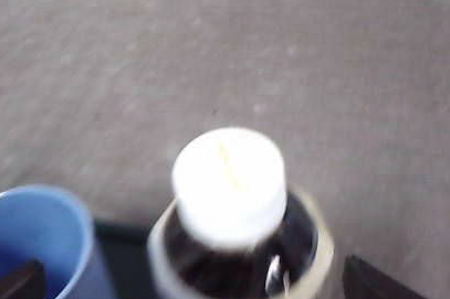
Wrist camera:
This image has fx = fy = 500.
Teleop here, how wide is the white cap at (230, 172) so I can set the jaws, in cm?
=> 3.0 cm.
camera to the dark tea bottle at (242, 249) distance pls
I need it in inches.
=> 5.5 in.
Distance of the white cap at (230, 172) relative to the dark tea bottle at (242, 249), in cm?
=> 2.3 cm.
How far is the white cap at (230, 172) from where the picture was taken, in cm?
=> 13.4 cm.
